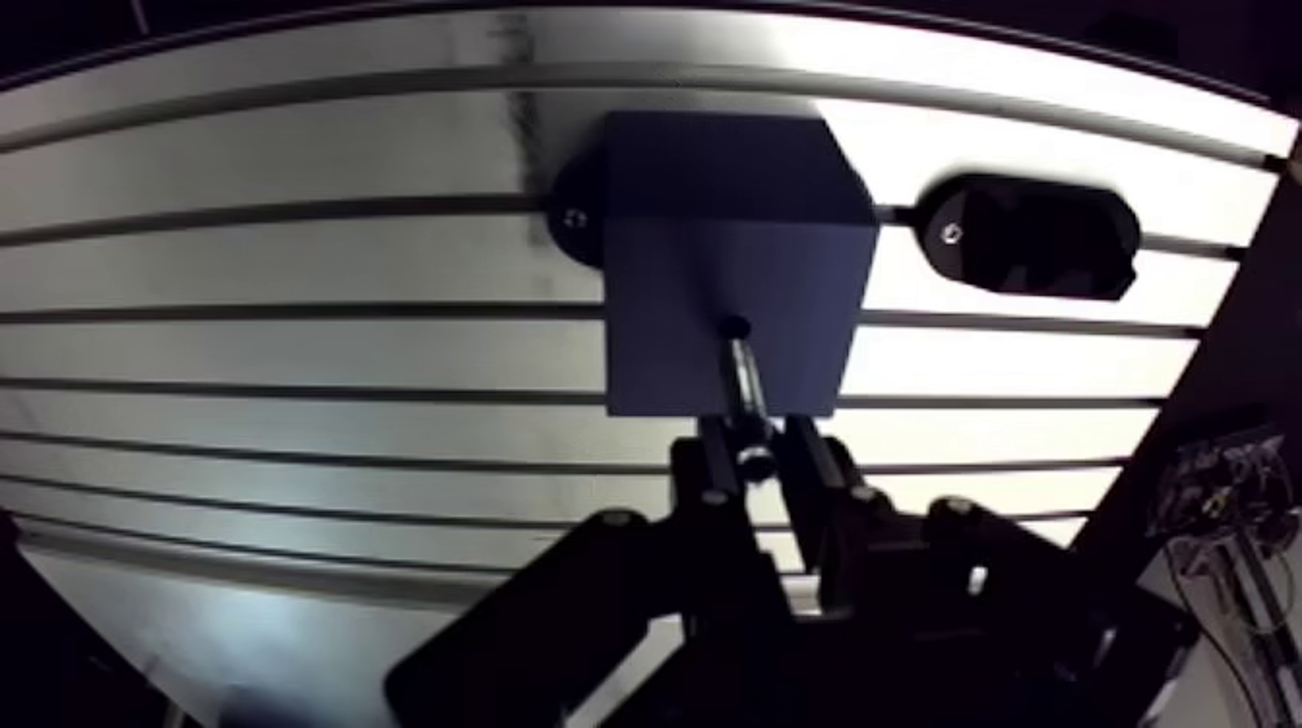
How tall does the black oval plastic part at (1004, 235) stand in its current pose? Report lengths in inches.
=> About 1.6 in
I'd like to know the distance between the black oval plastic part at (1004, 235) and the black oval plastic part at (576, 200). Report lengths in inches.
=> About 6.0 in
